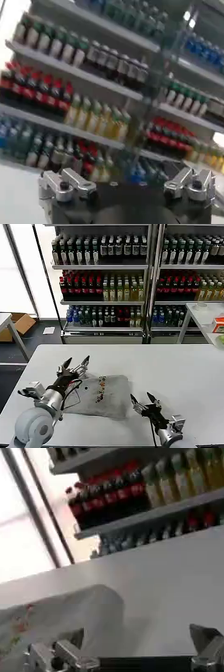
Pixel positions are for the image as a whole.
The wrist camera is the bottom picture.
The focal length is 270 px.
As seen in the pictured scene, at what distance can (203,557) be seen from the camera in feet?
1.397

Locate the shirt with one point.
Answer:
[14,642]

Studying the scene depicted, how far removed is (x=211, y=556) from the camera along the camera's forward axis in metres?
0.418

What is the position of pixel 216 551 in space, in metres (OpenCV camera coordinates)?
(0.168, -0.013, 0.428)

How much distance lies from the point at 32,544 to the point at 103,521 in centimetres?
123.5

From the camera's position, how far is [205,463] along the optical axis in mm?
1194

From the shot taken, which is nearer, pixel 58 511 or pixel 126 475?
pixel 126 475

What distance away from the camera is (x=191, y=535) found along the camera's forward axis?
21.54 inches

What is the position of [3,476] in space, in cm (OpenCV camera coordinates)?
(-88.1, -68.0, 232.5)

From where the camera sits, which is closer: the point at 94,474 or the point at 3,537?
the point at 94,474

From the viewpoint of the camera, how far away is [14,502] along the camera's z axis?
2390 millimetres

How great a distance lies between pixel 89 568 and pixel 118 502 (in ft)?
2.805

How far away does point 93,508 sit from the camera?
1.446m

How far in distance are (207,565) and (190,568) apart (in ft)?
0.081

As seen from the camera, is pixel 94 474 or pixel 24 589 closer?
pixel 24 589

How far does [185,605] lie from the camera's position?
32.1cm

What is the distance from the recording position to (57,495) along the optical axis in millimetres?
2207

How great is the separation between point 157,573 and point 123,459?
4.315ft
